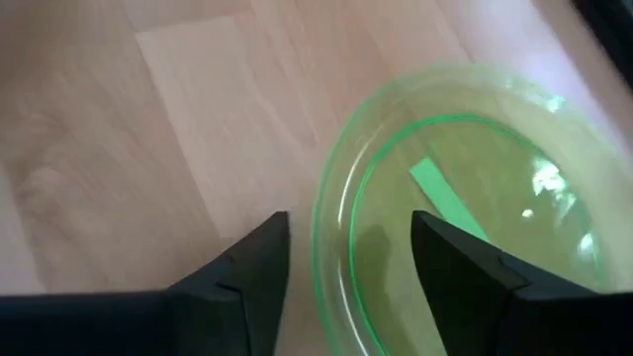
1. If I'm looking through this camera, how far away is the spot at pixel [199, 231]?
10.4 cm
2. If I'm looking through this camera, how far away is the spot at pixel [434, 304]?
8.7 cm
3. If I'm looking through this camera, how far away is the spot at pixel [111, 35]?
11.4 cm
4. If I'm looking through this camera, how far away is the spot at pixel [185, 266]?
10.0 cm
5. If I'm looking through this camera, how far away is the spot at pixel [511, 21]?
17.9 cm
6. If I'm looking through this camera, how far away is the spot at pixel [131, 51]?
11.4 cm
